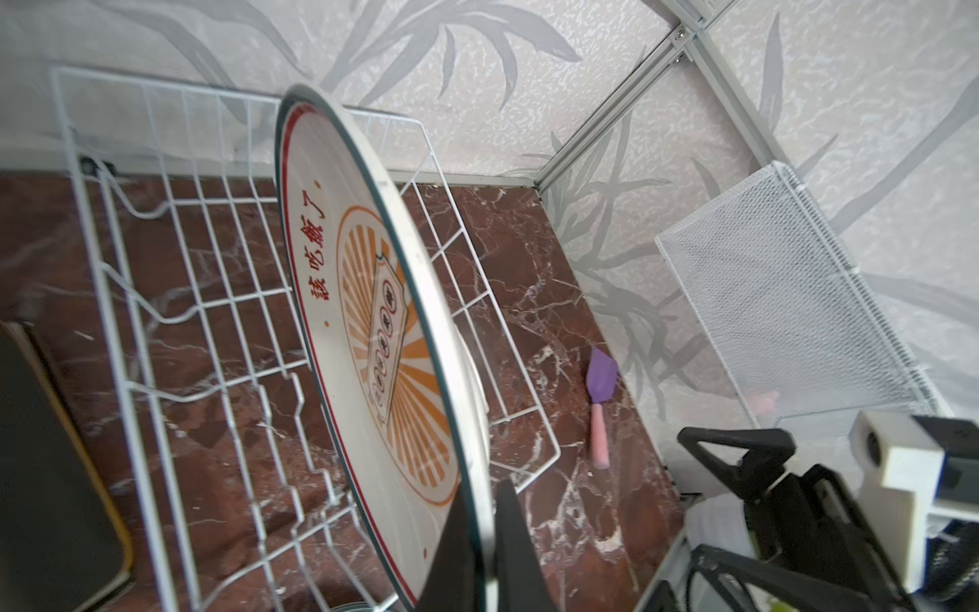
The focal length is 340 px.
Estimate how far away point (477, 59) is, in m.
0.479
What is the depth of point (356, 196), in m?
0.122
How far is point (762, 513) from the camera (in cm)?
27.3
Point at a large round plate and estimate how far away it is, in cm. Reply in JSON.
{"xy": [392, 368], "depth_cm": 14.6}
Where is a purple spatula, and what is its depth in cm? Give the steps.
Location: (603, 368)
Edges: (594, 464), (604, 353)
Size in the image = √((604 - 594)² + (464 - 353)²) = 111 px
Real size ≈ 19.5 cm
Depth = focal length · real size / size in the image = 340 · 19.5 / 111 = 59.7 cm
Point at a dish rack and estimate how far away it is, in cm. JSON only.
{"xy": [158, 136], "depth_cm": 37.7}
